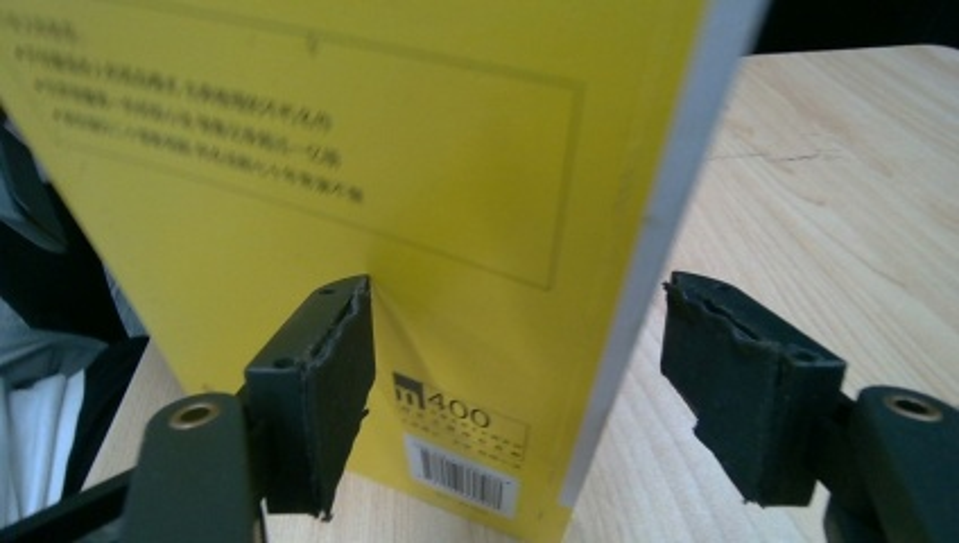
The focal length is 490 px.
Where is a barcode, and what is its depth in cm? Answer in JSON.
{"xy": [444, 469], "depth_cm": 15.0}
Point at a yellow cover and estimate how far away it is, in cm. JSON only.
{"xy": [288, 143], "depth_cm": 9.6}
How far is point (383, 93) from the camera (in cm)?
8.2
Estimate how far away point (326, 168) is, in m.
0.096
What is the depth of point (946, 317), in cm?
22.1
